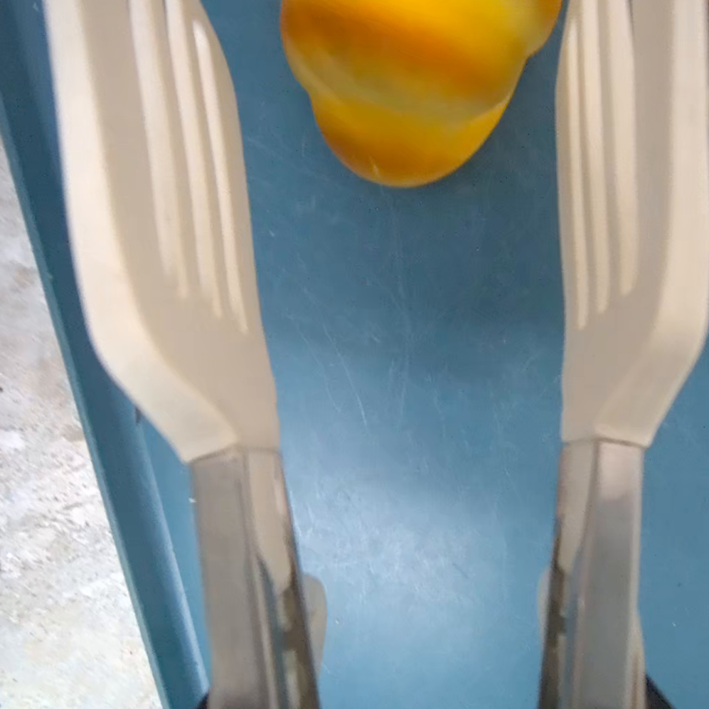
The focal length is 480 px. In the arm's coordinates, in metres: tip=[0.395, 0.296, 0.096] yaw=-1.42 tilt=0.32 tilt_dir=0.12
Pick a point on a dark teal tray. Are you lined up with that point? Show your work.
Dark teal tray: at (412, 285)
Where the gripper would land: (414, 485)
Offset right in the picture ≈ -0.002 m
Offset up in the picture ≈ 0.063 m
Picture right, in the arm's axes = (cos(yaw), sin(yaw)) = (cos(-1.42), sin(-1.42)) = (0.150, -0.989)
Picture up, in the arm's axes = (-sin(yaw), cos(yaw)) = (0.989, 0.150)
Move = offset right × picture right + offset up × picture up = -0.002 × (0.150, -0.989) + 0.063 × (0.989, 0.150) = (0.062, 0.011) m
Goal = tip + move = (0.395, 0.296) + (0.062, 0.011) = (0.457, 0.307) m
Distance to move = √(0.062² + 0.011²) = 0.063 m
Lined up (within 0.02 m)? 0.063 ≥ 0.02, so no
